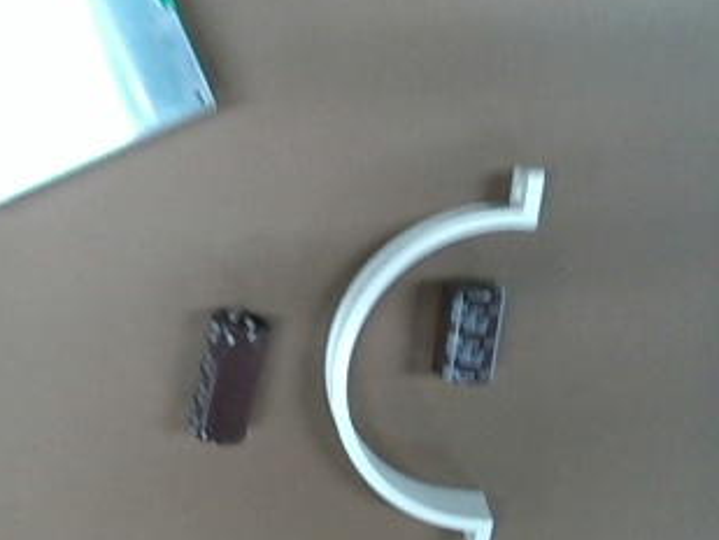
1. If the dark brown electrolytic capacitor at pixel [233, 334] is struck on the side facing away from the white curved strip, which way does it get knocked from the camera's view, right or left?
right
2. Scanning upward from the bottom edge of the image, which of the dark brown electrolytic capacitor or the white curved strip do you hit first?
the white curved strip
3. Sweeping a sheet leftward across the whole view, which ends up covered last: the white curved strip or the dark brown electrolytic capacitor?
the dark brown electrolytic capacitor
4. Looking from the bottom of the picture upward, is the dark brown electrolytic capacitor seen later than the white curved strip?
yes
